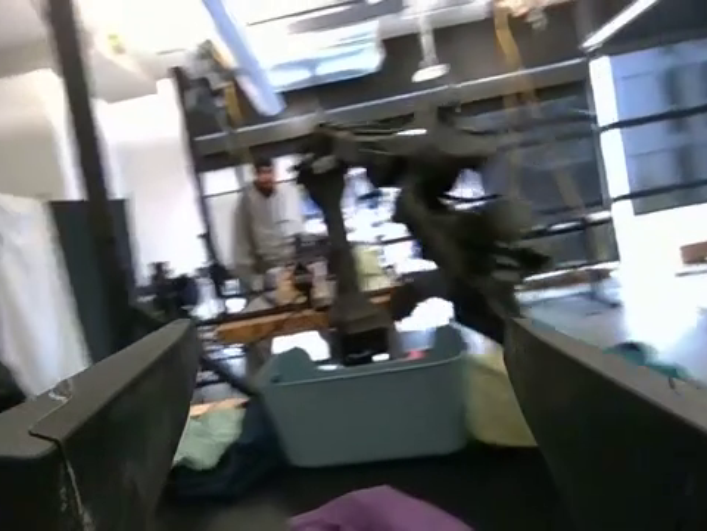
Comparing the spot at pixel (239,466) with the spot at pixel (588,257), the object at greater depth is the spot at pixel (588,257).
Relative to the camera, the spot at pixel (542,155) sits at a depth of 5.0 metres.
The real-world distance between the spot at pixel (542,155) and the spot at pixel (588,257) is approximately 1.1 metres.
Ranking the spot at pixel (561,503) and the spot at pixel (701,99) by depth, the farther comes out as the spot at pixel (701,99).
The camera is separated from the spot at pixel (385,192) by 0.5 metres.
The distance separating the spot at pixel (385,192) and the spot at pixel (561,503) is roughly 0.3 metres.
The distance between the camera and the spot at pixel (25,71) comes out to 3.7 metres.
